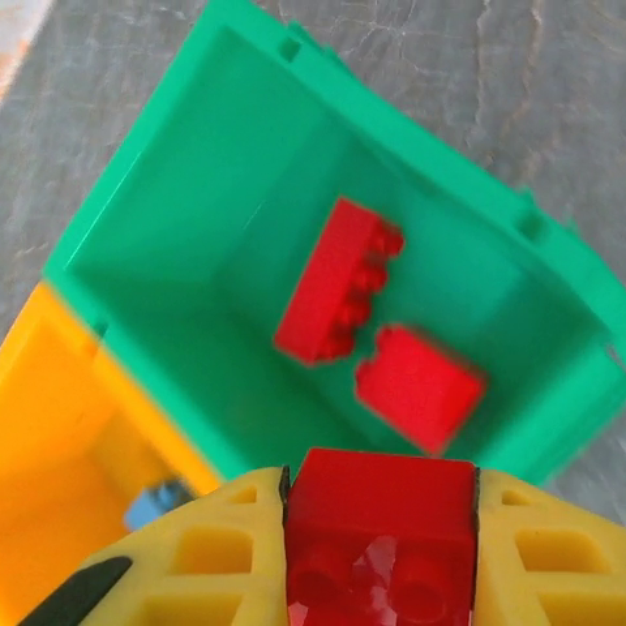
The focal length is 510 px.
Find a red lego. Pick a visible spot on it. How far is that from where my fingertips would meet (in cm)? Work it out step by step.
Where the fingertips would meet: pixel (389, 500), depth ≈ 9.3 cm
Red lego: pixel (380, 502), depth ≈ 7.1 cm
Ahead = object depth − fingertip depth = 7.1 − 9.3 = -2.2 cm
Right of the fingertips ≈ -0.1 cm
Down from the fingertips ≈ -0.8 cm
Total distance = √(ahead² + right² + down²) = √((-2.2)² + (-0.1)² + (-0.8)²) = 2.3 cm
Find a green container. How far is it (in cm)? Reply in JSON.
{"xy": [161, 261], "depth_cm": 21.0}
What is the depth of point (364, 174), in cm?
22.4
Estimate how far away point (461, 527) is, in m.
0.07
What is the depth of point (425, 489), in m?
0.07
